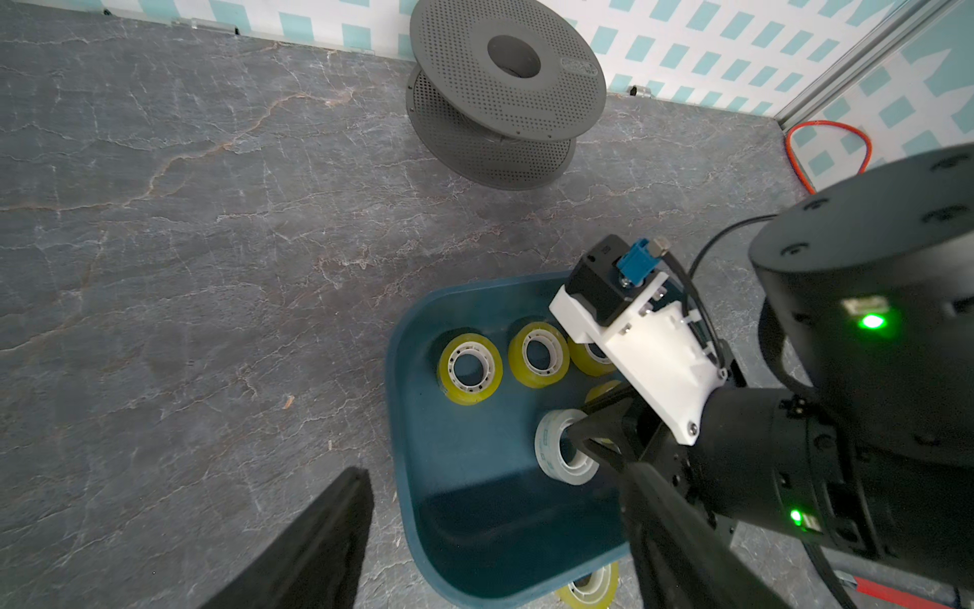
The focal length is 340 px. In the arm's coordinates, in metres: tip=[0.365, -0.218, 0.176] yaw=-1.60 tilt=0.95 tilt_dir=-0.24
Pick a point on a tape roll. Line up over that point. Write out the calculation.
Tape roll: at (472, 343)
Spot straight below the gripper: (426, 477)
Error right in the picture ≈ 0.026 m
Error up in the picture ≈ 0.087 m
Picture right, in the arm's axes = (cos(yaw), sin(yaw)) = (cos(-1.60), sin(-1.60)) = (-0.029, -1.000)
Picture up, in the arm's axes = (-sin(yaw), cos(yaw)) = (1.000, -0.029)
Move = error right × picture right + error up × picture up = 0.026 × (-0.029, -1.000) + 0.087 × (1.000, -0.029) = (0.086, -0.029) m
Target = tip + move = (0.365, -0.218) + (0.086, -0.029) = (0.451, -0.247) m
Length of the move = √(0.086² + (-0.029)²) = 0.091 m
Lined up to begin with (within 0.02 m)? 0.091 ≥ 0.02, so no
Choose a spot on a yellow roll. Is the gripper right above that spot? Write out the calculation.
Yellow roll: at (543, 333)
Spot straight below the gripper: (426, 477)
Error right in the picture ≈ 0.087 m
Error up in the picture ≈ 0.101 m
Picture right, in the arm's axes = (cos(yaw), sin(yaw)) = (cos(-1.60), sin(-1.60)) = (-0.029, -1.000)
Picture up, in the arm's axes = (-sin(yaw), cos(yaw)) = (1.000, -0.029)
Move = error right × picture right + error up × picture up = 0.087 × (-0.029, -1.000) + 0.101 × (1.000, -0.029) = (0.098, -0.090) m
Target = tip + move = (0.365, -0.218) + (0.098, -0.090) = (0.463, -0.308) m
Length of the move = √(0.098² + (-0.090)²) = 0.133 m
Lined up (within 0.02 m)? 0.133 ≥ 0.02, so no
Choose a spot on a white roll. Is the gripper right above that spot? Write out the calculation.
White roll: at (576, 472)
Spot straight below the gripper: (426, 477)
Error right in the picture ≈ 0.103 m
Error up in the picture ≈ 0.003 m
Picture right, in the arm's axes = (cos(yaw), sin(yaw)) = (cos(-1.60), sin(-1.60)) = (-0.029, -1.000)
Picture up, in the arm's axes = (-sin(yaw), cos(yaw)) = (1.000, -0.029)
Move = error right × picture right + error up × picture up = 0.103 × (-0.029, -1.000) + 0.003 × (1.000, -0.029) = (0.000, -0.103) m
Target = tip + move = (0.365, -0.218) + (0.000, -0.103) = (0.365, -0.321) m
Length of the move = √(0.000² + (-0.103)²) = 0.103 m
Lined up (within 0.02 m)? 0.103 ≥ 0.02, so no
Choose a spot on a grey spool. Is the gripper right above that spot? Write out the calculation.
Grey spool: at (505, 163)
Spot straight below the gripper: (426, 477)
Error right in the picture ≈ 0.061 m
Error up in the picture ≈ 0.278 m
Picture right, in the arm's axes = (cos(yaw), sin(yaw)) = (cos(-1.60), sin(-1.60)) = (-0.029, -1.000)
Picture up, in the arm's axes = (-sin(yaw), cos(yaw)) = (1.000, -0.029)
Move = error right × picture right + error up × picture up = 0.061 × (-0.029, -1.000) + 0.278 × (1.000, -0.029) = (0.276, -0.069) m
Target = tip + move = (0.365, -0.218) + (0.276, -0.069) = (0.641, -0.287) m
Length of the move = √(0.276² + (-0.069)²) = 0.284 m
Lined up (within 0.02 m)? 0.284 ≥ 0.02, so no
